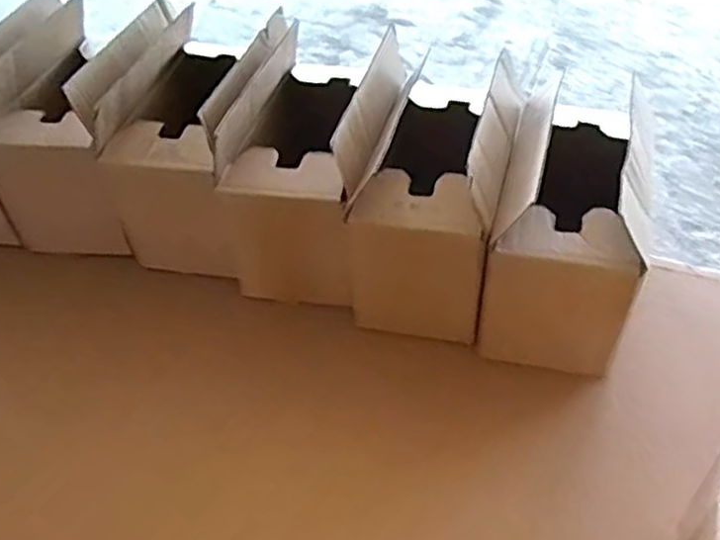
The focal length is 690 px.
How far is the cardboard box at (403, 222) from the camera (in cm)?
73.2
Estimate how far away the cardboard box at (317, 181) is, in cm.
75.6
